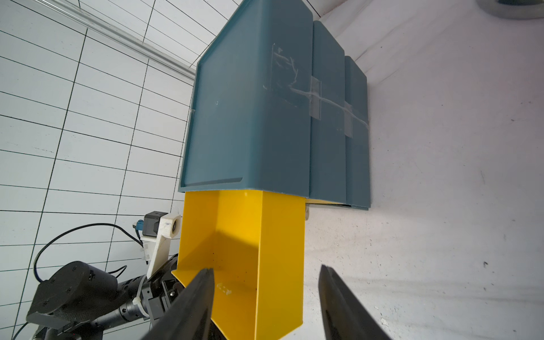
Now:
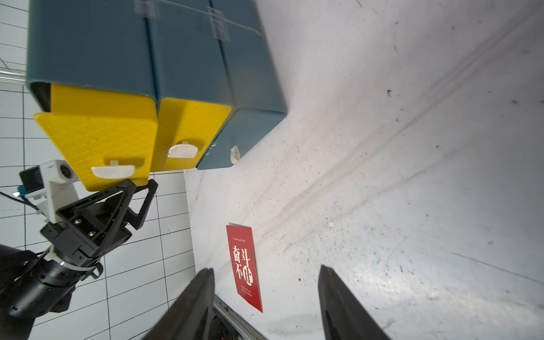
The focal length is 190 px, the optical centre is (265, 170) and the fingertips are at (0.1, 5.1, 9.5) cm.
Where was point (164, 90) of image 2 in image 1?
[314, 194]
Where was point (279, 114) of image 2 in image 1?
[365, 209]
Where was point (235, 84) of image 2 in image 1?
[349, 183]
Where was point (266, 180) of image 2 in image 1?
[322, 242]
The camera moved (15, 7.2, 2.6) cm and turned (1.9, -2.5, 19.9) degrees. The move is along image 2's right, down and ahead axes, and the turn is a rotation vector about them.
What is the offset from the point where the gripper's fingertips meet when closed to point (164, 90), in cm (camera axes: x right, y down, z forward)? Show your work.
In image 1: (314, 194)
Lens distortion: small
Without the rotation = (314, 194) rotated by (-1.9, 2.5, -19.9) degrees = (329, 181)
Parallax in x = 329 - 164 = 165 px
Pixels from centre = 329 - 265 = 64 px
Depth = (focal length · move right - pixels from centre · move ahead) / parallax = (190 · 15 - 64 · 2.6) / 165 = (2850 - 166.4) / 165 = 2683.6 / 165 = 16.3 cm
Right of the camera ≈ -8.7 cm
Down from the camera ≈ -6.3 cm
From the fingertips = (right, down, depth) - fingertips = (-8.7, -6.3, 16.3) - (0.1, 5.1, 9.5) = (-8.8, -11.4, 6.8) cm
Would closing now pinch that exact spot? no
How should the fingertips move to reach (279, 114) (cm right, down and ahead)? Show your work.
In image 1: (365, 209)
Lens distortion: small
Without the rotation = (365, 209) rotated by (-1.9, 2.5, -19.9) degrees = (385, 178)
Parallax in x = 385 - 279 = 106 px
Pixels from centre = 385 - 265 = 120 px
Depth = (focal length · move right - pixels from centre · move ahead) / parallax = (190 · 15 - 120 · 2.6) / 106 = (2850 - 312) / 106 = 2538 / 106 = 23.9 cm
Right of the camera ≈ 1.8 cm
Down from the camera ≈ -6.6 cm
From the fingertips = (right, down, depth) - fingertips = (1.8, -6.6, 23.9) - (0.1, 5.1, 9.5) = (1.7, -11.7, 14.4) cm
Would closing now pinch that exact spot? no
